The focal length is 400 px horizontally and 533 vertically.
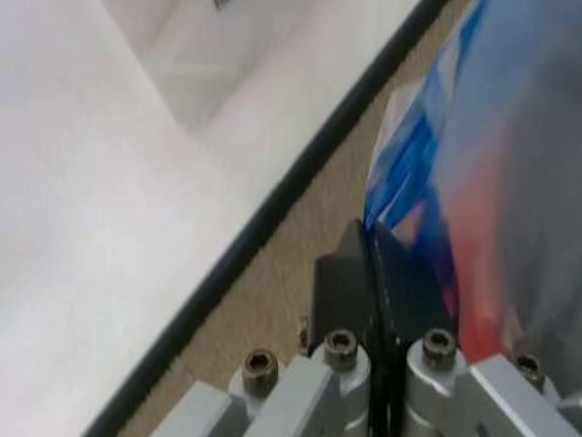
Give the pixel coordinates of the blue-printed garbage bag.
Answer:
(578, 131)

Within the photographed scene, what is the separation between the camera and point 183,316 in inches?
20.48

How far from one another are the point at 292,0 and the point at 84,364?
0.349 m

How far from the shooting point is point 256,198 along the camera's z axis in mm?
504

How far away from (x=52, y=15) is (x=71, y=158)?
82mm

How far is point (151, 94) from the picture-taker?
0.334 metres

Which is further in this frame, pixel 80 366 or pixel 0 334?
pixel 80 366

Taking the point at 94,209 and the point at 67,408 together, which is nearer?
the point at 94,209

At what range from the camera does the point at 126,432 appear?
546mm

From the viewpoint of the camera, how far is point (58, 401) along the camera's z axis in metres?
0.442

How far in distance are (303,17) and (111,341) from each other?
32.9cm

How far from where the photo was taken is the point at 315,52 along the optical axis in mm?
443

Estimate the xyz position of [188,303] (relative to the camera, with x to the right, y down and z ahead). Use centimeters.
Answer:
(-12.7, 8.0, 51.6)

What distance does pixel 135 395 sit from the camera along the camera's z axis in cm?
53.3

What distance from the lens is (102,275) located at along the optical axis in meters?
0.396

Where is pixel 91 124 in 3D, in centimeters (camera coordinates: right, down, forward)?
(-14.7, -5.2, 31.5)

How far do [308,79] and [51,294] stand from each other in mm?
298

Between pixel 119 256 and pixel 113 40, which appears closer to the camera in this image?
pixel 113 40
